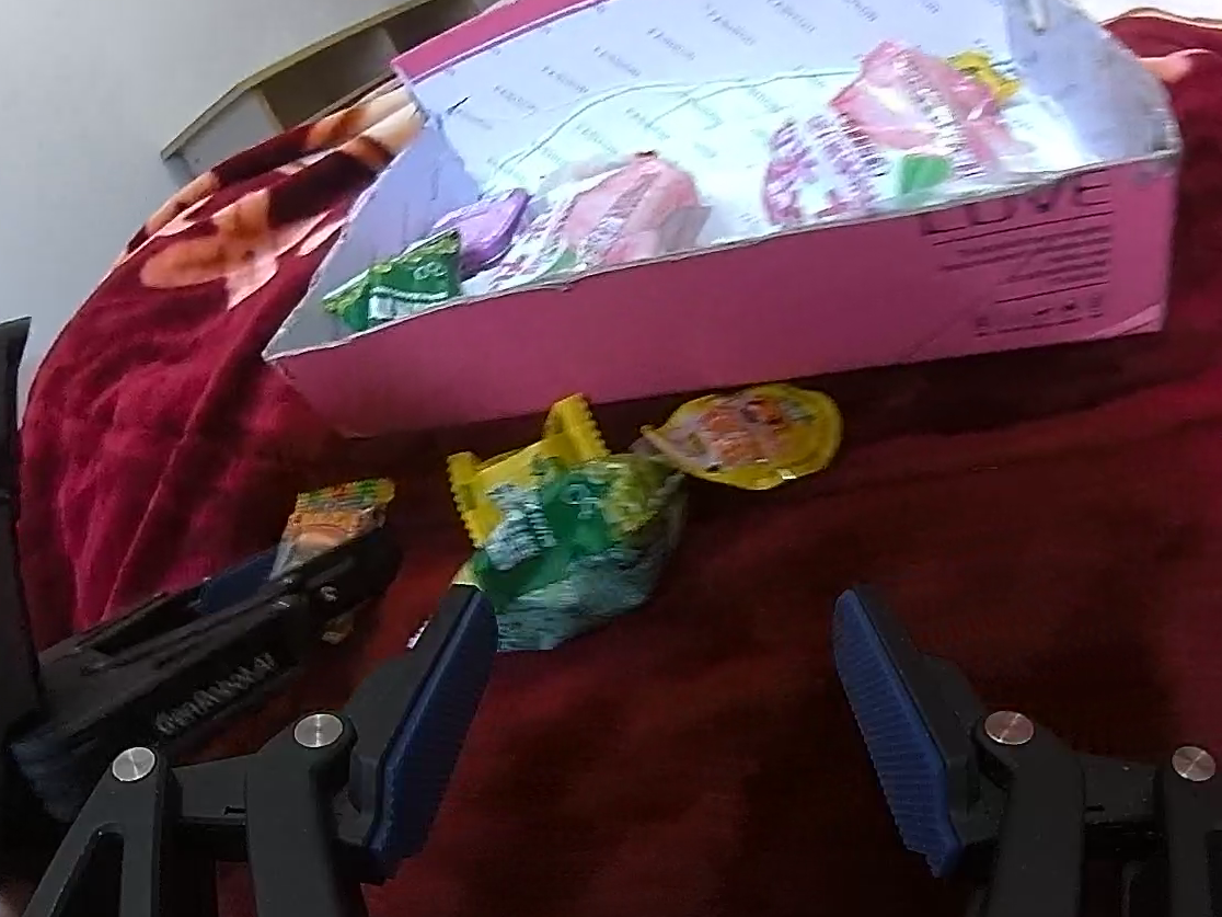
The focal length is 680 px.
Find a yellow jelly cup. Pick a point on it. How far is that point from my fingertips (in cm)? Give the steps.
Where the fingertips would meet: at (673, 608), depth ≈ 12.9 cm
Yellow jelly cup: at (756, 437), depth ≈ 16.1 cm
Forward = object depth - fingertip depth = 16.1 - 12.9 = 3.2 cm
Right of the fingertips ≈ 2.0 cm
Down from the fingertips ≈ -3.3 cm
Distance = sqrt(forward^2 + right^2 + down^2) = sqrt(3.2^2 + 2.0^2 + (-3.3)^2) = 5.0 cm
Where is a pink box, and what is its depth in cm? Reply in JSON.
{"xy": [723, 333], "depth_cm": 16.3}
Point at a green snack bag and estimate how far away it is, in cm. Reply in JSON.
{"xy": [580, 552], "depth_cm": 14.0}
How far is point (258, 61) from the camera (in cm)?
150.7
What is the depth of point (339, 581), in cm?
17.9
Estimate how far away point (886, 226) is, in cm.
13.0
